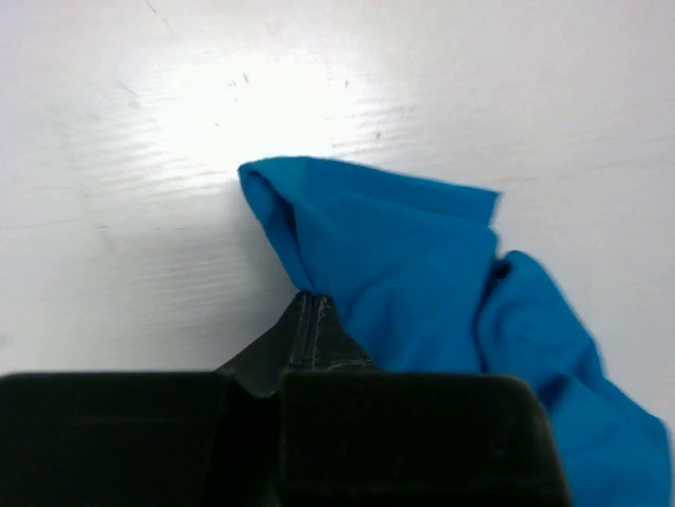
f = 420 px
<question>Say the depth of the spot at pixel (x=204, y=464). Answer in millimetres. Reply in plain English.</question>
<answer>Relative to the camera, the spot at pixel (x=204, y=464) sits at a depth of 36 millimetres.</answer>
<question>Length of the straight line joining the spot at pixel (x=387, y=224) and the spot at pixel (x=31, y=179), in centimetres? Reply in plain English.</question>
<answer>Straight-line distance, the spot at pixel (x=387, y=224) to the spot at pixel (x=31, y=179): 15.6 centimetres.</answer>
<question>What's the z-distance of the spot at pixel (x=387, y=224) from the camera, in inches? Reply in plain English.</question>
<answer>Relative to the camera, the spot at pixel (x=387, y=224) sits at a depth of 7.4 inches.</answer>
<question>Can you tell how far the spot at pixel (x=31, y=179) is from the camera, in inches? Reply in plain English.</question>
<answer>From the lens, the spot at pixel (x=31, y=179) is about 6.9 inches away.</answer>
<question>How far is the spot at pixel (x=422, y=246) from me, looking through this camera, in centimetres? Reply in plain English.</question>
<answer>Looking through the camera, the spot at pixel (x=422, y=246) is about 19.1 centimetres away.</answer>
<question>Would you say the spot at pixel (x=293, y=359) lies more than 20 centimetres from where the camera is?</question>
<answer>no</answer>
